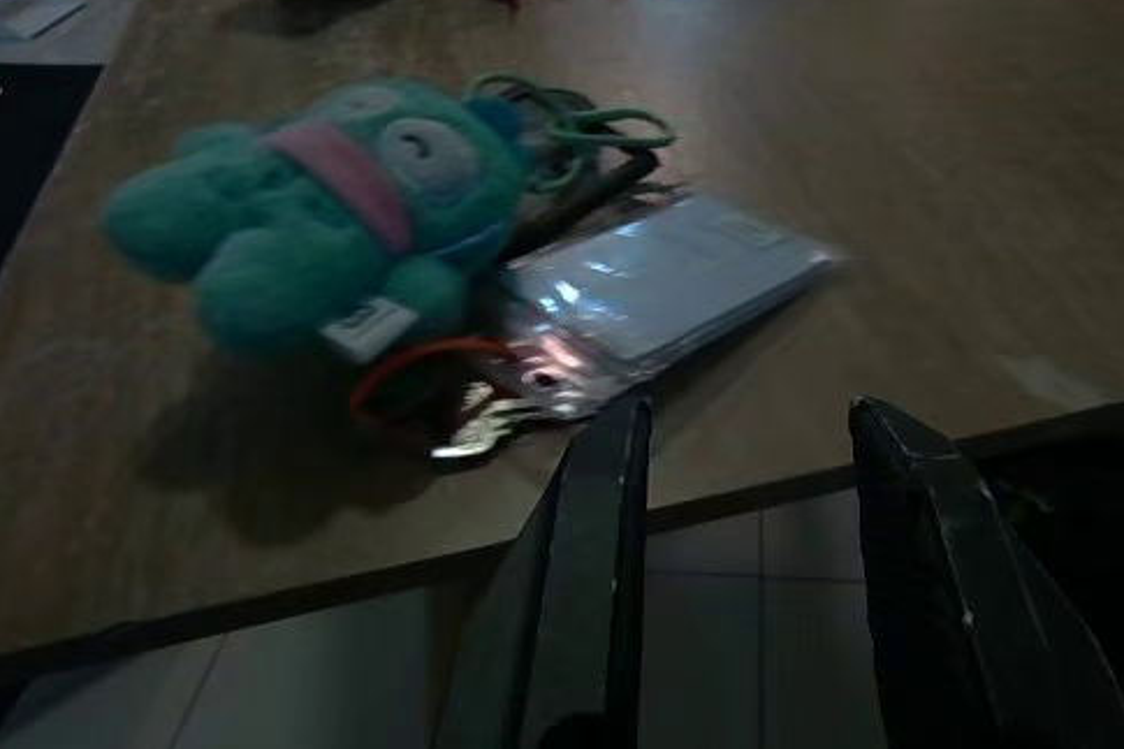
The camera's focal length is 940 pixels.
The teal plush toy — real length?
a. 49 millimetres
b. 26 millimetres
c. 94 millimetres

c

